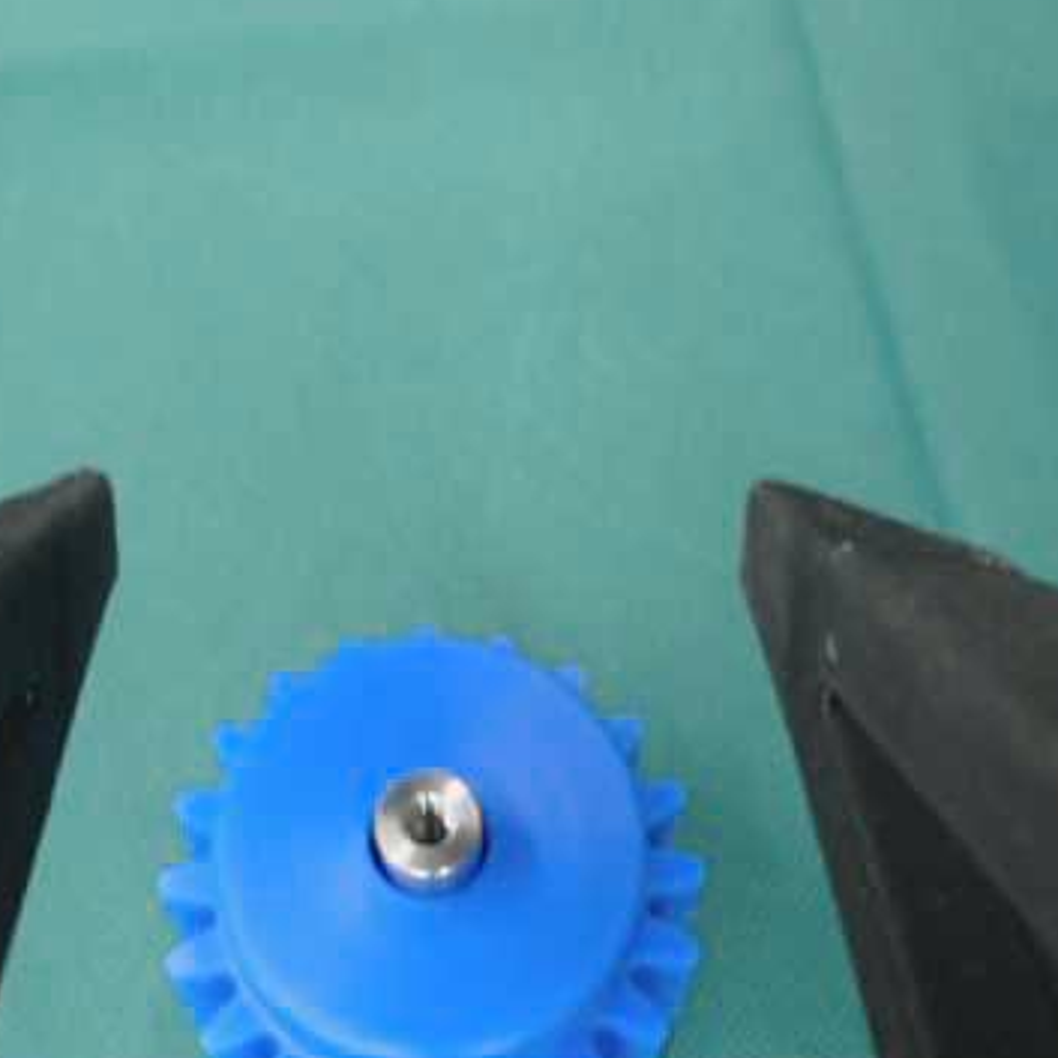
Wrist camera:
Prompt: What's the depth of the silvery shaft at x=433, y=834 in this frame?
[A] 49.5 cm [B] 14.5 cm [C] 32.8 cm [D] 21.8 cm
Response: D

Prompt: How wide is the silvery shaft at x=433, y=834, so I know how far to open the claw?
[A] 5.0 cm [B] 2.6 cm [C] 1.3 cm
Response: C

